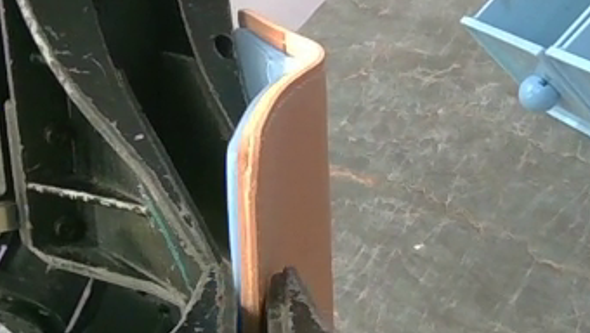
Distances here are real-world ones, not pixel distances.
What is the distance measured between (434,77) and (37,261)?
0.298 m

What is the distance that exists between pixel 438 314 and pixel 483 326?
0.101 ft

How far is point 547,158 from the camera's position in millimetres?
400

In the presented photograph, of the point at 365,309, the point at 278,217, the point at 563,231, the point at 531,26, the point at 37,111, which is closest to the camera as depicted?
the point at 278,217

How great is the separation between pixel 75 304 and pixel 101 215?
311mm

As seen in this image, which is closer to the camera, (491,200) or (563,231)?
(563,231)

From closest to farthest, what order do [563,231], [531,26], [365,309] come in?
[563,231] < [531,26] < [365,309]

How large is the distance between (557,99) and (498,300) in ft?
0.336

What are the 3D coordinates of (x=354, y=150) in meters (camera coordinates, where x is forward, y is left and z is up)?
(0.542, -0.042, 0.011)

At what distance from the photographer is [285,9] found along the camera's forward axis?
81.1cm

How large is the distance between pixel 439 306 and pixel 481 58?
18.4cm

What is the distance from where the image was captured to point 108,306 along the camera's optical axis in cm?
53.3

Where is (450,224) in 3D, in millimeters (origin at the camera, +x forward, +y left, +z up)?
(423, -87, -33)

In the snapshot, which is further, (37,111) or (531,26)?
(531,26)

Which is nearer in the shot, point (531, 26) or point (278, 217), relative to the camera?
point (278, 217)

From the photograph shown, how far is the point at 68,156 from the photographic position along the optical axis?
0.739 ft

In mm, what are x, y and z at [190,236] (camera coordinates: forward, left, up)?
(190, 27, -18)

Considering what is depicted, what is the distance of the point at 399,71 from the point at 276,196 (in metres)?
0.440

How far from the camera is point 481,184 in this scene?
0.424m

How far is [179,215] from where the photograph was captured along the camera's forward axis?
191mm

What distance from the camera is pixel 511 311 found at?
35.7 centimetres

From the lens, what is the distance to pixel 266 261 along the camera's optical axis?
0.422 feet

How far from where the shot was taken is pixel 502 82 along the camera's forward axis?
1.530ft
